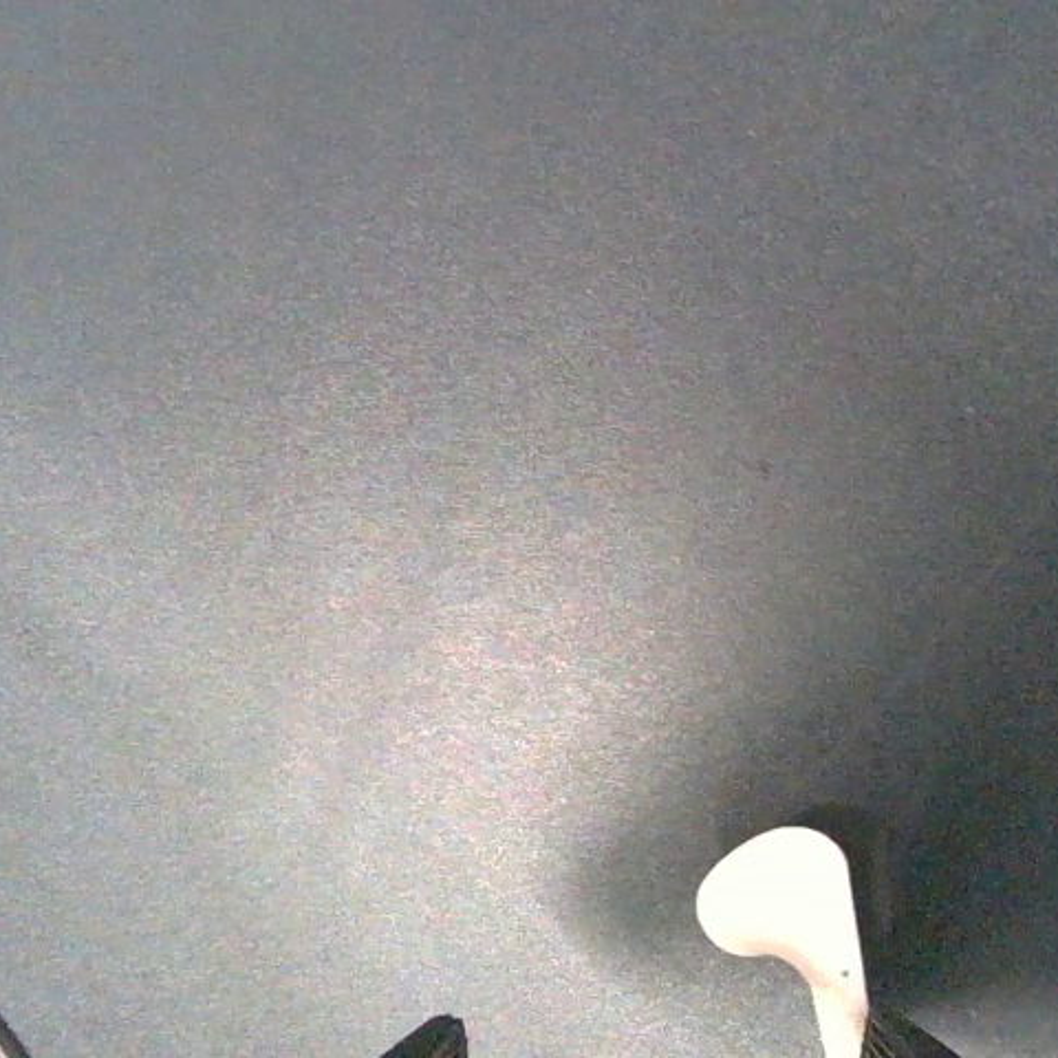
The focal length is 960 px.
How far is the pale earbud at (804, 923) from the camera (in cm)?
10.8
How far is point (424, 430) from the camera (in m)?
0.130
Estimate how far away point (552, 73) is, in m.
0.120
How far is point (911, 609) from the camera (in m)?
0.112
